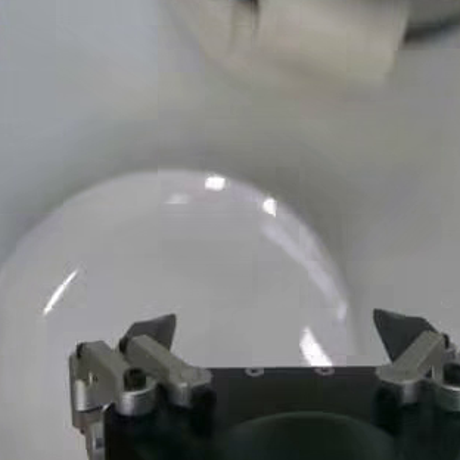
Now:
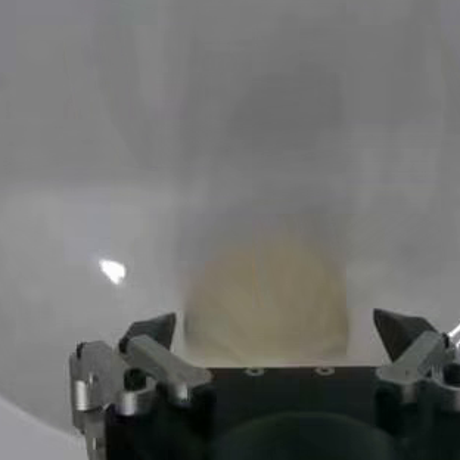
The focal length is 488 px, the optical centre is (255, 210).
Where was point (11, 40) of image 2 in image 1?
[74, 292]
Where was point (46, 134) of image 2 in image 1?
[78, 340]
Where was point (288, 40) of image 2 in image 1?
[214, 311]
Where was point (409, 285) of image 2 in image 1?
hidden
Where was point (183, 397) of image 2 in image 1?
moved
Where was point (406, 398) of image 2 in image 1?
on the gripper
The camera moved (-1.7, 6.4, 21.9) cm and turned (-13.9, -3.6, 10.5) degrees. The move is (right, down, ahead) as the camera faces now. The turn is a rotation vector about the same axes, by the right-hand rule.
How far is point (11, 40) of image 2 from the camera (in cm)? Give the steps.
In image 1: (74, 292)
Lens distortion: small
Corrected for the turn = (74, 292) rotated by (13.9, 3.6, -10.5) degrees = (118, 201)
Disparity in y = 201 − 40 = 161 px
Pixels from centre = 201 − 210 = -9 px
Depth = (focal length × move down − pixels from centre × move ahead) ÷ disparity = (488 × 6.4 − (-9) × 21.9) ÷ 161 = (3123.2 − (-197.1)) ÷ 161 = 3320.3 ÷ 161 = 20.6 cm
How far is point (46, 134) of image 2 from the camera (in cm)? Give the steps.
In image 1: (78, 340)
Lens distortion: small
Corrected for the turn = (78, 340) rotated by (13.9, 3.6, -10.5) degrees = (133, 243)
Disparity in y = 243 − 134 = 109 px
Pixels from centre = 243 − 210 = 33 px
Depth = (focal length × move down − pixels from centre × move ahead) ÷ disparity = (488 × 6.4 − 33 × 21.9) ÷ 109 = (3123.2 − 722.7) ÷ 109 = 2400.5 ÷ 109 = 22.0 cm
